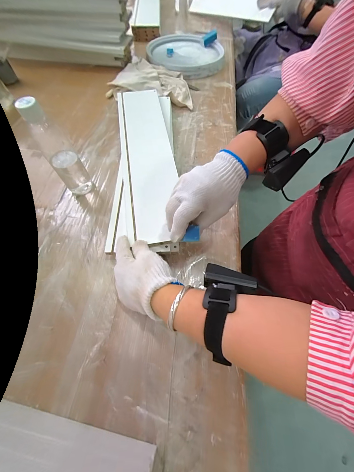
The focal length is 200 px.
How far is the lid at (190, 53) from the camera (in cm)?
77.7
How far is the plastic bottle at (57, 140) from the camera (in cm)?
38.9
